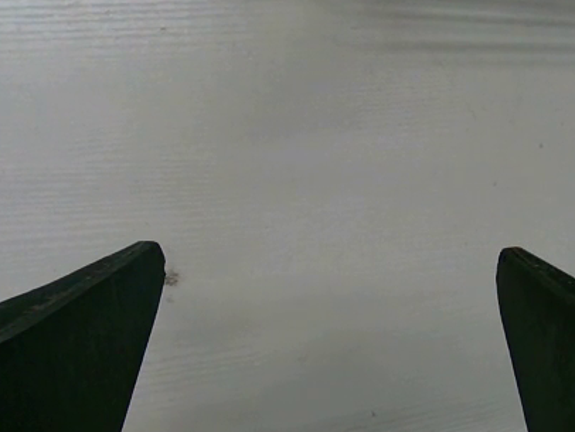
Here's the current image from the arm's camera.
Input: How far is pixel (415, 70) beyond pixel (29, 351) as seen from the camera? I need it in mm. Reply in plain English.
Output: Roughly 217 millimeters.
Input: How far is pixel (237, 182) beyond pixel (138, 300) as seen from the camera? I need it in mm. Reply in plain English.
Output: Roughly 166 millimeters.
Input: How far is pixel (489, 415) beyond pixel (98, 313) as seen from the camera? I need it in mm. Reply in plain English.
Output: Roughly 227 millimeters.
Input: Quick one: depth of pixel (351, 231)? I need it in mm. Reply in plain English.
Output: It's 318 millimeters away.
